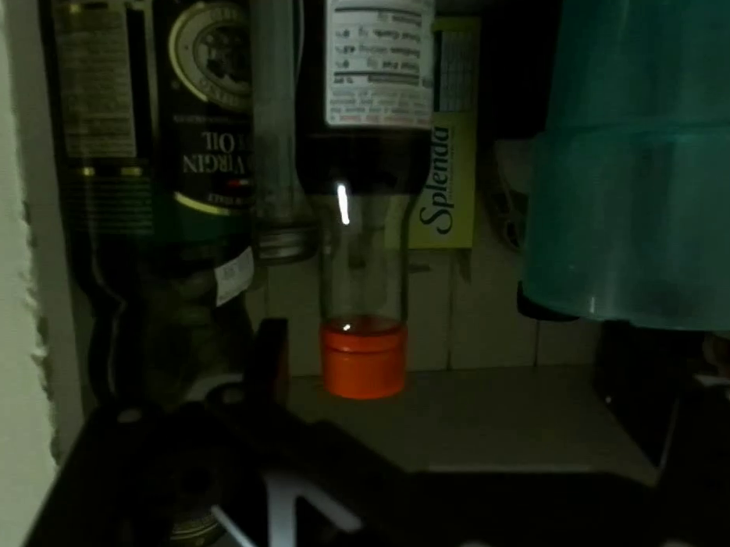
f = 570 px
Query: Need to know if the surface at (x=720, y=358) is further from the camera than the surface at (x=54, y=42).
Result: yes
Query: Along the viewing direction, how far away is the oil @ (x=204, y=149)? Reply in plain English.
Result: In camera coordinates, the oil @ (x=204, y=149) has a depth of 0.189 m.
Query: What's the range from the camera to the surface at (x=310, y=353)? Reply in plain English.
Result: Measured from the camera, the surface at (x=310, y=353) is 0.525 m away.
Query: Range to the surface at (x=566, y=256)? Reply in plain English.
Result: In camera coordinates, the surface at (x=566, y=256) has a depth of 0.224 m.
Query: I'd like the distance from the camera to the surface at (x=299, y=300). Reply in plain English.
Result: Relative to the camera, the surface at (x=299, y=300) sits at a depth of 0.506 m.
Query: So how far away from us is the surface at (x=223, y=531) in this picture? Reply in plain English.
Result: The depth of the surface at (x=223, y=531) is 0.237 m.
